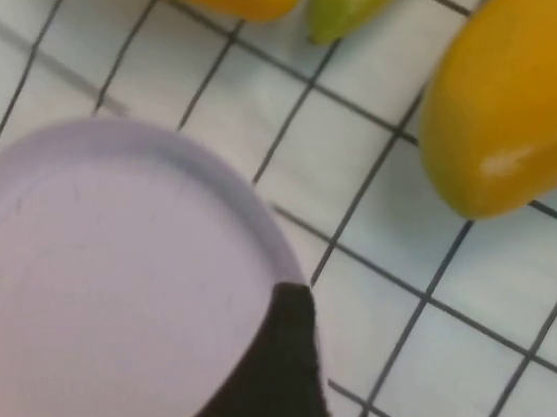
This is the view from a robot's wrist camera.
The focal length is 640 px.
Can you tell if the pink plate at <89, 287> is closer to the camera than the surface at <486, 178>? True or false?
False
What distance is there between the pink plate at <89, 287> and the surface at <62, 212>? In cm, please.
~3.5 cm
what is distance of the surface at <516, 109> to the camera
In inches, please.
~7.5 in
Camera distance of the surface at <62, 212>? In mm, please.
~277 mm
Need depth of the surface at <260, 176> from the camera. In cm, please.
~25.3 cm
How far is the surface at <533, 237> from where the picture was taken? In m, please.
~0.224 m
